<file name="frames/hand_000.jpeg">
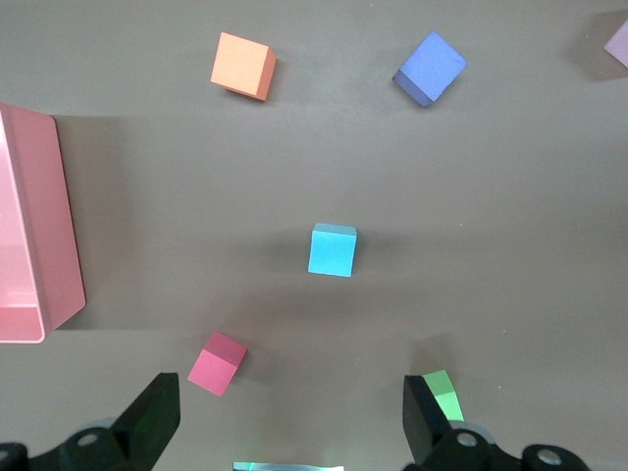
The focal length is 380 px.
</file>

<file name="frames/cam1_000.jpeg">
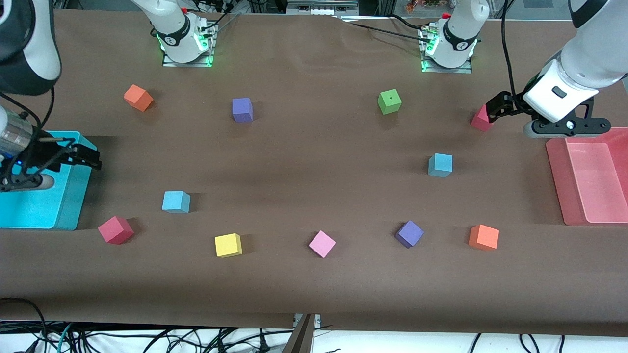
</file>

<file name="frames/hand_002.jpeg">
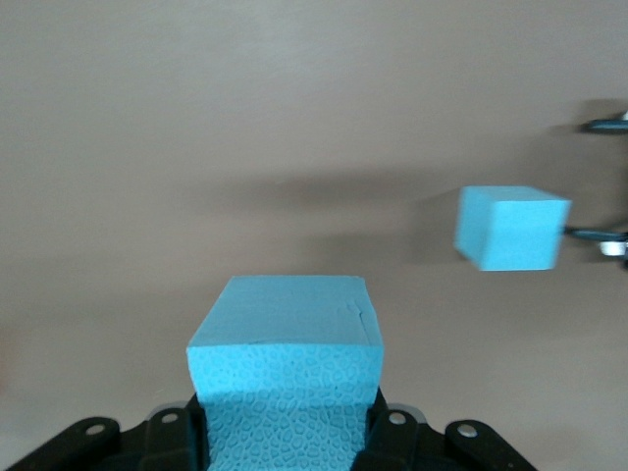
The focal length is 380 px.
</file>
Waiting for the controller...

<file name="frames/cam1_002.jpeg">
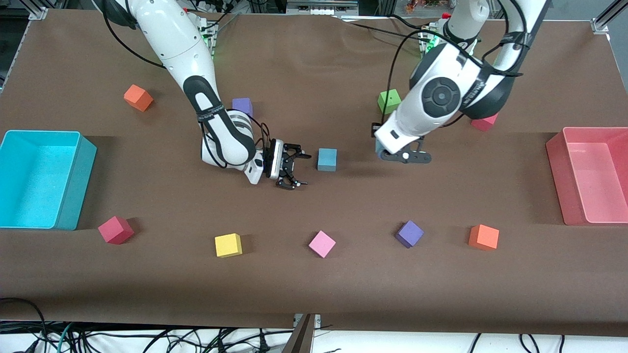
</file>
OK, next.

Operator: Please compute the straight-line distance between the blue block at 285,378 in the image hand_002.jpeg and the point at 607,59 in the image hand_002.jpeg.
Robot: ~37.8 centimeters
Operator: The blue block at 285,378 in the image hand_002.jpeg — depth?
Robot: ~11.8 centimeters
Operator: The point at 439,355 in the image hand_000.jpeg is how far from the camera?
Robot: ~60.7 centimeters
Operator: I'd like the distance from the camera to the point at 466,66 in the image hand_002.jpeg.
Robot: ~31.4 centimeters
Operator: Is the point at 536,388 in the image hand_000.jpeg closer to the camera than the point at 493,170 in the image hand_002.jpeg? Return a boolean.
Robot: false
